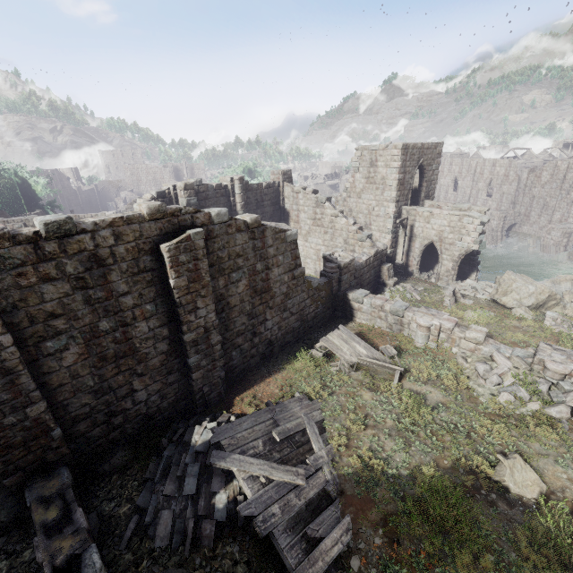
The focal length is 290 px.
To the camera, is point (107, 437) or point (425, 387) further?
point (425, 387)

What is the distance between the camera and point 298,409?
10016mm

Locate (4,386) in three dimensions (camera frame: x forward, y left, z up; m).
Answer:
(6.49, 6.40, -2.26)

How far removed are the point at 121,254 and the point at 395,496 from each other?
9767mm

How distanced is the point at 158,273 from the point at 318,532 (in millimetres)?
7948

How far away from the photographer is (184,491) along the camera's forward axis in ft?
25.0

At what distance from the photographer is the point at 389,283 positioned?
778 inches

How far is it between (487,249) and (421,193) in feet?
73.1

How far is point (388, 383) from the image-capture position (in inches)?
447

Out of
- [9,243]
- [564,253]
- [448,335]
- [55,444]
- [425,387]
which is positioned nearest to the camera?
[9,243]

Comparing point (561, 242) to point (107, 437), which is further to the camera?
point (561, 242)

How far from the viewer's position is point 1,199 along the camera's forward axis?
40.4 metres

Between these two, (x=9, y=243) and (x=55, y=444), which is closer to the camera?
(x=9, y=243)

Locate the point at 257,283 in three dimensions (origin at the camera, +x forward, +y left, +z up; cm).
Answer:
(1184, 120, 13)

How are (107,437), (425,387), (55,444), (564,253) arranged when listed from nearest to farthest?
(55,444) < (107,437) < (425,387) < (564,253)

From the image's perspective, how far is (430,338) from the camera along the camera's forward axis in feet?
44.2

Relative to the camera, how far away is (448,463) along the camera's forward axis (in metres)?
8.30

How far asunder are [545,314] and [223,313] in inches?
649

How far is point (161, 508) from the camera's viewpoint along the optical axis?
758 centimetres

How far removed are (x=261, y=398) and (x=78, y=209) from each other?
7987 centimetres

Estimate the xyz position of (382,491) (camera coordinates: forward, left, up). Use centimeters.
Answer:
(772, -259, -554)

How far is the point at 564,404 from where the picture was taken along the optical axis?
372 inches

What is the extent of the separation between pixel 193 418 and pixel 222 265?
5.54 meters
